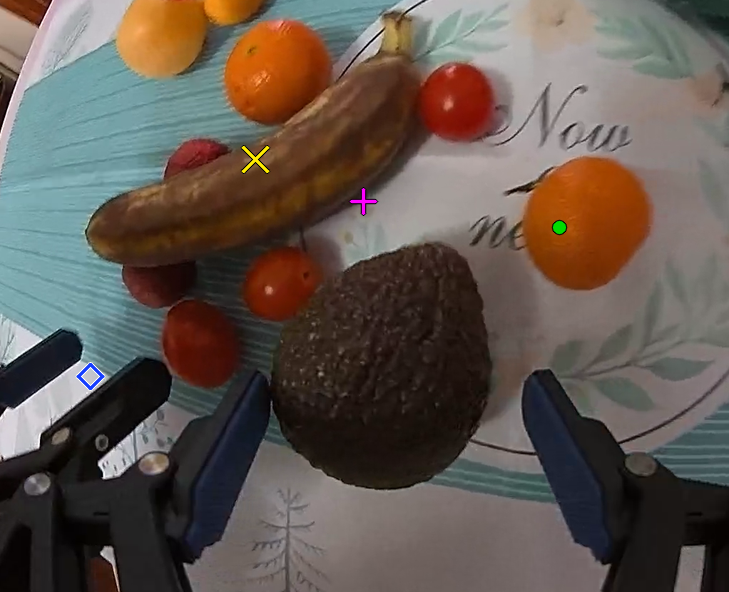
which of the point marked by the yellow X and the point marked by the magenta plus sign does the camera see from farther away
the point marked by the magenta plus sign
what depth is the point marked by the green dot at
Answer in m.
0.106 meters
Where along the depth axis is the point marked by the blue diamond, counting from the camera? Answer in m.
0.227 meters
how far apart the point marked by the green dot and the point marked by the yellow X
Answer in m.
0.097 meters
